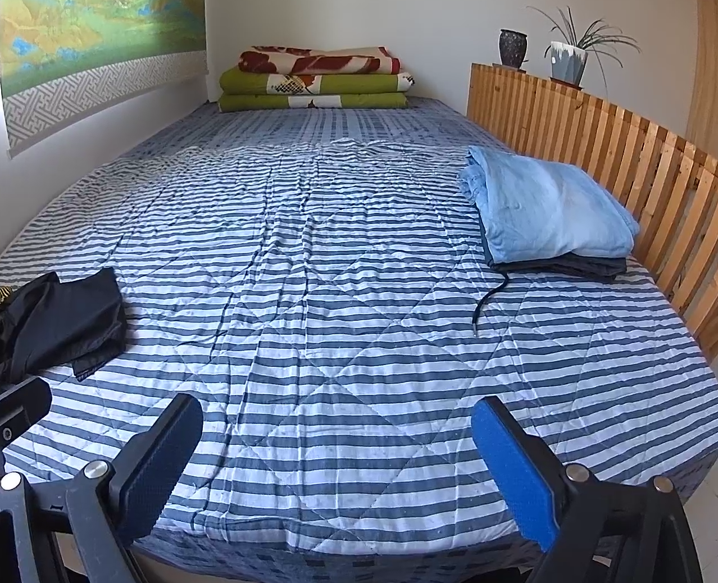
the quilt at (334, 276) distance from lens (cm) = 41.4
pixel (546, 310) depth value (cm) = 38.2
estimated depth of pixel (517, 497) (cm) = 8.4
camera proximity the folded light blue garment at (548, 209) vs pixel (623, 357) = pixel (623, 357)
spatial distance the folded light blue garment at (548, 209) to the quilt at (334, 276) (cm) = 29.5
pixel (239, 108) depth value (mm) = 1470
